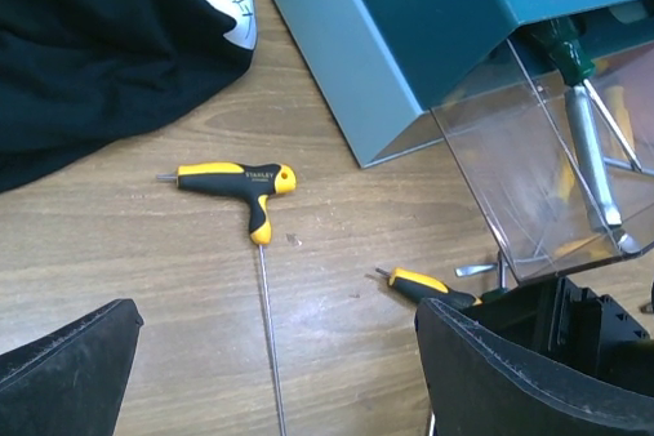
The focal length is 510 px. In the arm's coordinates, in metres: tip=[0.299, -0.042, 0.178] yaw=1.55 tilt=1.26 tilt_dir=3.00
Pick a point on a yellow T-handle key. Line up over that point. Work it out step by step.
Yellow T-handle key: pixel (249, 183)
Where the gripper would land: (186, 375)
Gap right in the image ≈ 0.029 m
Gap up in the image ≈ 0.120 m
Image right, in the arm's axes = (cos(yaw), sin(yaw)) = (cos(1.55), sin(1.55)) = (0.021, 1.000)
Image up, in the arm's axes = (-sin(yaw), cos(yaw)) = (-1.000, 0.021)
Move = gap right × image right + gap up × image up = 0.029 × (0.021, 1.000) + 0.120 × (-1.000, 0.021) = (-0.119, 0.032) m
Goal = tip + move = (0.299, -0.042) + (-0.119, 0.032) = (0.180, -0.010) m
Length of the move = √((-0.119)² + 0.032²) = 0.123 m
Lined up to begin with (within 0.02 m)? 0.123 ≥ 0.02, so no
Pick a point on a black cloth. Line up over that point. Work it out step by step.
Black cloth: pixel (35, 48)
Where the gripper would land: (186, 375)
Gap right in the image ≈ -0.104 m
Gap up in the image ≈ 0.168 m
Image right, in the arm's axes = (cos(yaw), sin(yaw)) = (cos(1.55), sin(1.55)) = (0.021, 1.000)
Image up, in the arm's axes = (-sin(yaw), cos(yaw)) = (-1.000, 0.021)
Move = gap right × image right + gap up × image up = -0.104 × (0.021, 1.000) + 0.168 × (-1.000, 0.021) = (-0.170, -0.100) m
Goal = tip + move = (0.299, -0.042) + (-0.170, -0.100) = (0.129, -0.142) m
Length of the move = √((-0.170)² + (-0.100)²) = 0.197 m
Lined up to begin with (within 0.02 m)? 0.197 ≥ 0.02, so no
